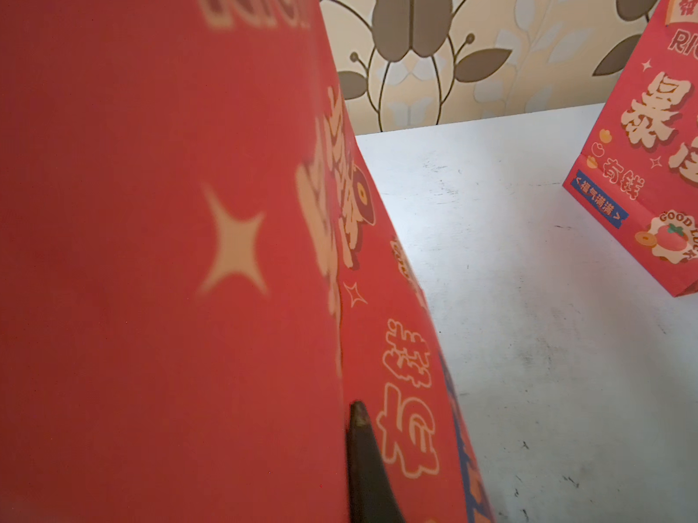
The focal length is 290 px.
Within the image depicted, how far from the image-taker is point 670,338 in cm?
31.5

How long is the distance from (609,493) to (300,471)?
0.319m

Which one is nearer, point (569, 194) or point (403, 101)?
point (569, 194)

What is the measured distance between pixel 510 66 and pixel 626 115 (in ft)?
1.133

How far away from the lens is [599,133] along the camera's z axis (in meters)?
0.391

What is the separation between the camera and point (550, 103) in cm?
66.6

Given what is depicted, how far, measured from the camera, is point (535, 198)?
1.508 ft

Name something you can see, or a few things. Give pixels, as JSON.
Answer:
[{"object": "red paper", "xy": [145, 226]}]

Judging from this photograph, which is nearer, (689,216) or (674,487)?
(674,487)

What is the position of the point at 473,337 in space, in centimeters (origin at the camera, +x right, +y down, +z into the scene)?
(14.5, 8.2, 34.5)

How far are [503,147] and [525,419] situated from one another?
0.442 meters

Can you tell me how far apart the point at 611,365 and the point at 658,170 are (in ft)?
0.695

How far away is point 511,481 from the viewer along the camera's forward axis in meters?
0.262

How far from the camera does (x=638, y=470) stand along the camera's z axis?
0.256 m

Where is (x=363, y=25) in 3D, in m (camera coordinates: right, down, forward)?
(0.028, -0.436, 0.572)

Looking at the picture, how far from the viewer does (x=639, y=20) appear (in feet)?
1.801

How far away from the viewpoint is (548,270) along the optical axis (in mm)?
383

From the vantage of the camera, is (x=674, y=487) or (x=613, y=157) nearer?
(x=674, y=487)
